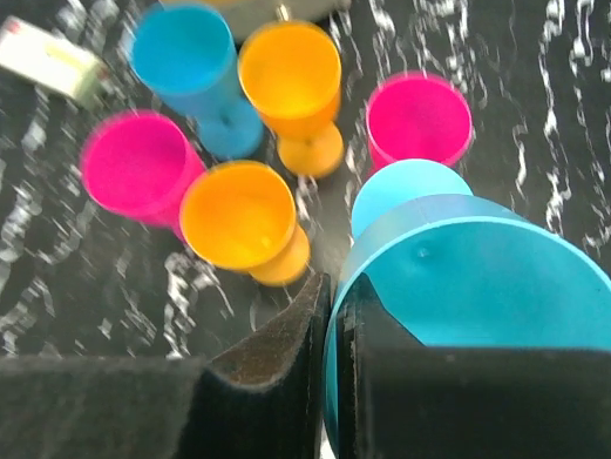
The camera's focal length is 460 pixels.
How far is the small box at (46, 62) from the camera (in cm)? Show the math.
Real span ≈ 5.8 cm
Opposite edges: (37, 82), (60, 37)
Apparent span = √((60 - 37)² + (82 - 37)²) = 51 px
Depth = focal length × real span / apparent span = 460 × 5.8 / 51 = 52.3 cm
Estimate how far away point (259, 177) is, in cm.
36.8
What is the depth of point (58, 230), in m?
0.51
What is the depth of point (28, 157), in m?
0.53
